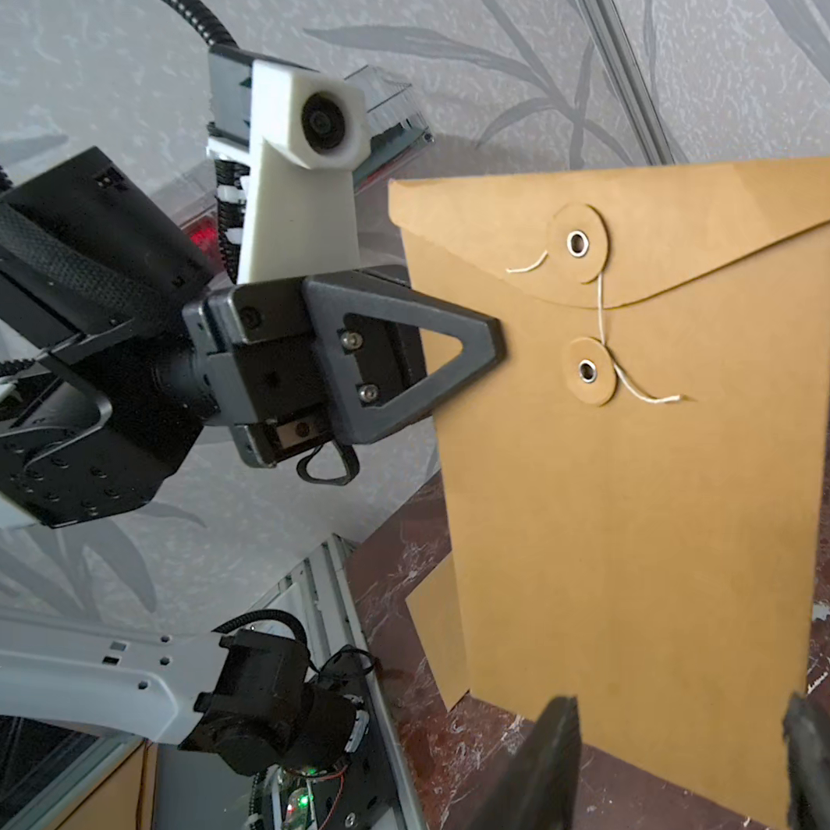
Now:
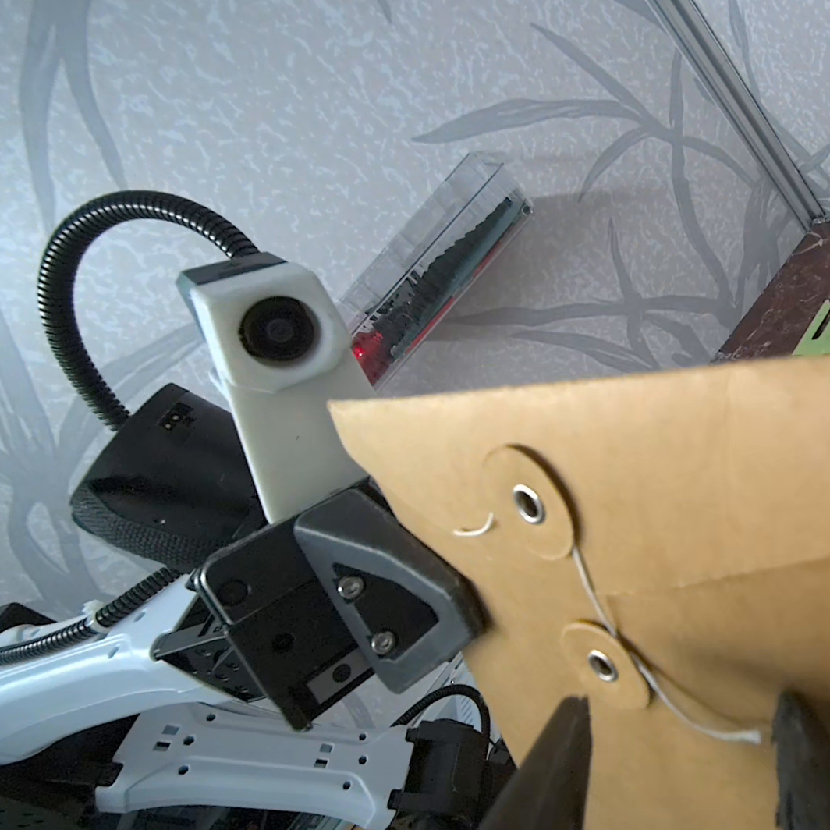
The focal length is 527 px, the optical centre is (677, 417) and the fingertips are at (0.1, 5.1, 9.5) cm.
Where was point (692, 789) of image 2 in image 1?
[623, 470]
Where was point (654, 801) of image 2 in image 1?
[590, 492]
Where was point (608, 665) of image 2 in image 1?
[592, 369]
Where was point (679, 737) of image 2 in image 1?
[624, 425]
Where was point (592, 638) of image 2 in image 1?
[588, 348]
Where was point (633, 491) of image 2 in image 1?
[652, 230]
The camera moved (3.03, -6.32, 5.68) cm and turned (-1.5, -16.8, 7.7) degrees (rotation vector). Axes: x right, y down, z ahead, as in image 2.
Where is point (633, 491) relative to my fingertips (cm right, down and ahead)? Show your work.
In image 1: (652, 230)
Lens distortion: small, but non-square pixels can throw off triangulation
Depth by eye ≈ 8.7 cm
Right of the camera = (x − centre x) × depth ÷ focal length = (633 − 677) × 8.7 ÷ 527 = -0.7 cm
Down from the camera = (y − centre y) × depth ÷ focal length = (491 − 417) × 8.7 ÷ 527 = 1.2 cm
Offset = (right, down, depth) − fingertips = (-0.7, 1.2, 8.7) − (0.1, 5.1, 9.5) = (-0.8, -3.9, -0.8) cm
Would the fingertips close on that exact spot? no
